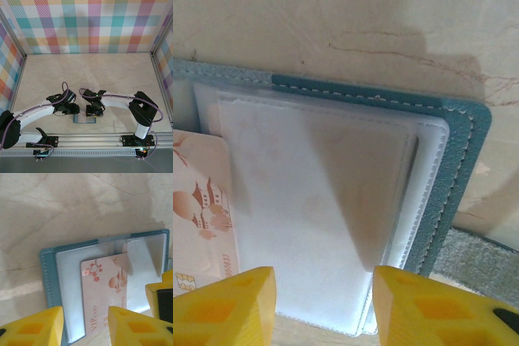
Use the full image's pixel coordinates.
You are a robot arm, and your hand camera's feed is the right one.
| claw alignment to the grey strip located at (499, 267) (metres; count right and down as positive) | (0.060, -0.002) |
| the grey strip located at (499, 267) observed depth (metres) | 0.095 |
